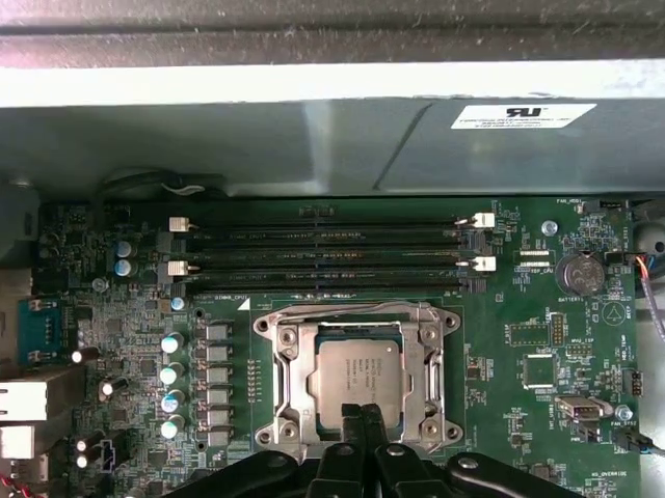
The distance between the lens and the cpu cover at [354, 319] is 204 millimeters.
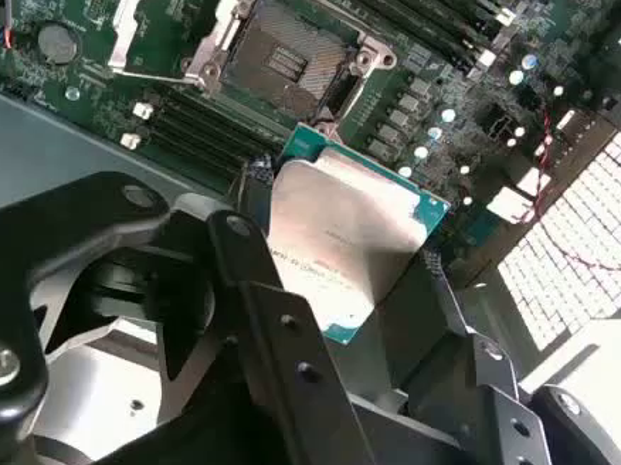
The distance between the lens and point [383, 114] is 330 millimeters.
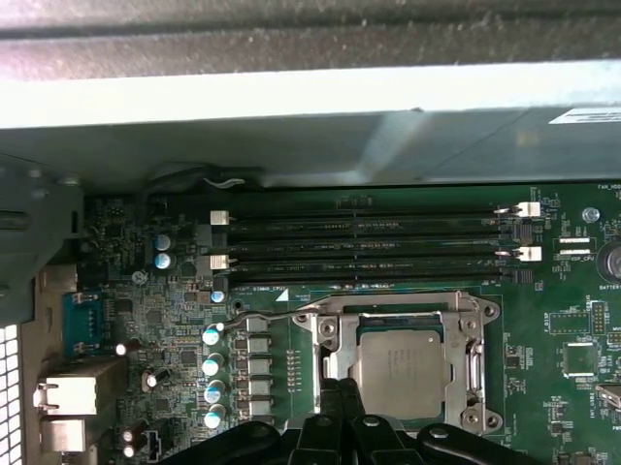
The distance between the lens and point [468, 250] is 189 millimeters.
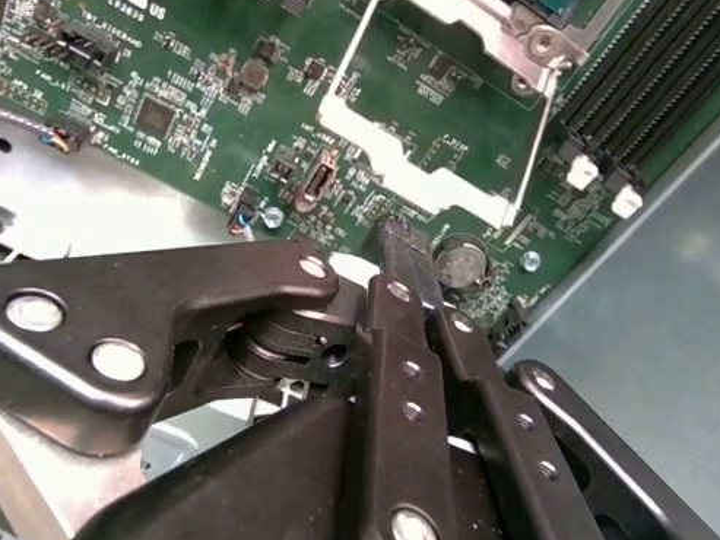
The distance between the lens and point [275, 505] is 67 millimeters.
